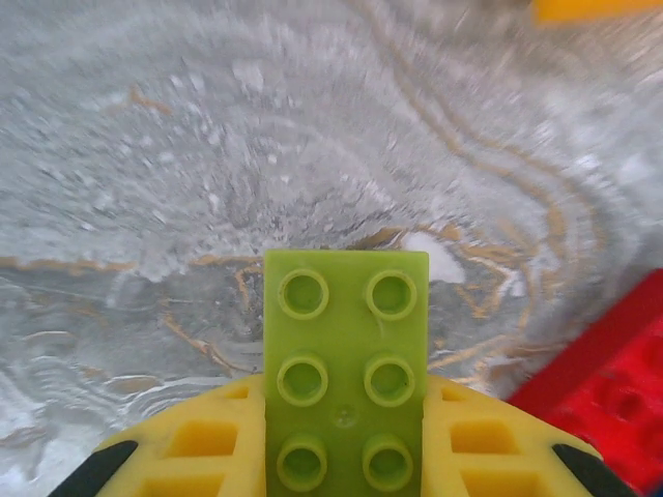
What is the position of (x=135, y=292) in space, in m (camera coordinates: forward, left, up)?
(0.121, 0.060, -0.013)

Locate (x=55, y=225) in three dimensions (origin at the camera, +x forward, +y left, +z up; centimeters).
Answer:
(12.1, 8.4, 0.7)

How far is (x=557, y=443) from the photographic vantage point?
62 millimetres

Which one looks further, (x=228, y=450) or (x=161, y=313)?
(x=161, y=313)

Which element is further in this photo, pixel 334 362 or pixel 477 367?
pixel 477 367

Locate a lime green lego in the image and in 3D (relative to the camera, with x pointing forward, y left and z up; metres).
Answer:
(345, 362), at (0.075, -0.002, -0.021)

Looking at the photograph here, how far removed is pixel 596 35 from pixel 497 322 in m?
0.09

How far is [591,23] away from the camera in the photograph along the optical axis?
11.9 centimetres

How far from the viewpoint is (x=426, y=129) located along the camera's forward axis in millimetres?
119

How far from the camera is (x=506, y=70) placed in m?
0.12

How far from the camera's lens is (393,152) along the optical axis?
120 millimetres

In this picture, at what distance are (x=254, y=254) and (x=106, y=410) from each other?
2.58 inches

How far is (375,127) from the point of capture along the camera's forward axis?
0.392ft

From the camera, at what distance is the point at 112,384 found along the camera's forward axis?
4.78 inches

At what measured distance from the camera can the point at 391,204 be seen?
12.0 centimetres

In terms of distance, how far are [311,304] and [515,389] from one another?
8.0cm

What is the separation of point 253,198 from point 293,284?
52 mm

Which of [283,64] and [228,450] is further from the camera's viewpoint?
[283,64]
